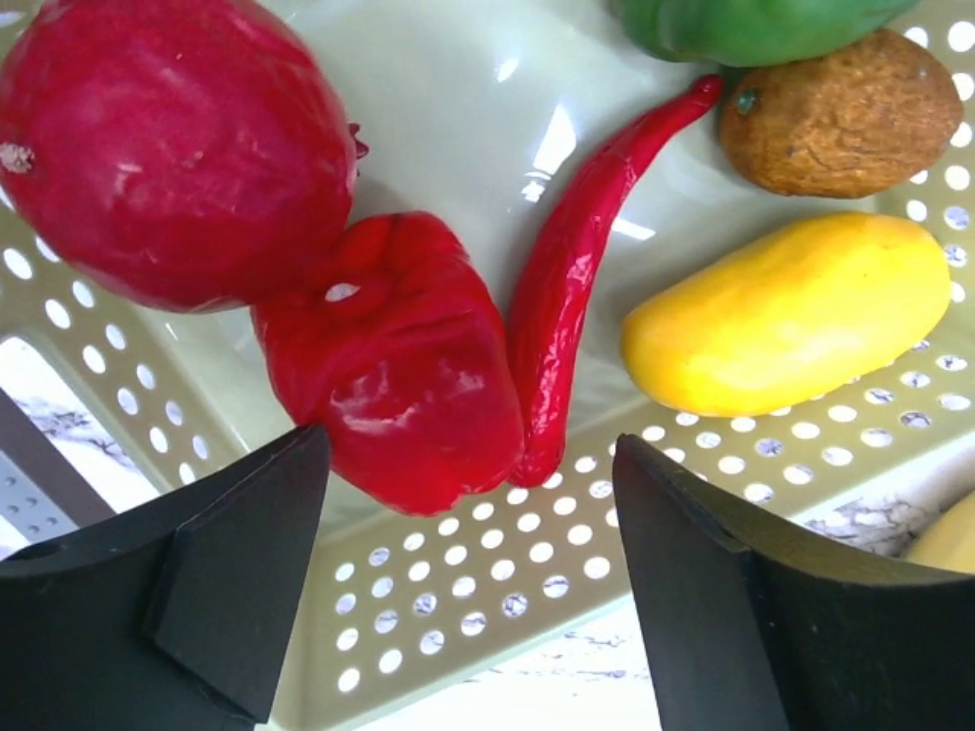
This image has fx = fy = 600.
> Determine the physical width of the yellow fruit @ <811, 308>. [centimetres]
approx. 5.7 centimetres
> What would the yellow fruit @ <811, 308> measure tip to tip, in centimetres?
approx. 11.1 centimetres
